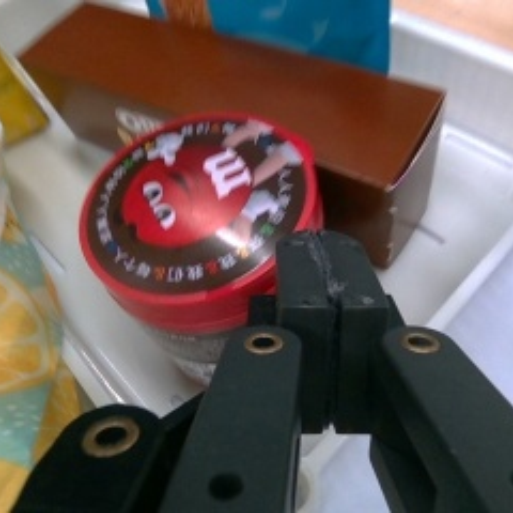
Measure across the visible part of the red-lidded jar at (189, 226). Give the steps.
True size: about 6.2 cm
Edge pixels: (127, 312), (267, 122)
Size in the image = sqrt((267 - 127)^2 + (312 - 122)^2) = 236 px
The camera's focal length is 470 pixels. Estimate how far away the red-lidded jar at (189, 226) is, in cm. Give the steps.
Distance = focal length * true size / size in the image = 470 * 6.2 / 236 = 12.3 cm
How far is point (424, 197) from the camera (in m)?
0.188
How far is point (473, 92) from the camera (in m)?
0.217
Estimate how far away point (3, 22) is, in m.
0.286
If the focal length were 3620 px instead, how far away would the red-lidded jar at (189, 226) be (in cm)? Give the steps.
Distance = focal length * true size / size in the image = 3620 * 6.2 / 236 = 95.1 cm
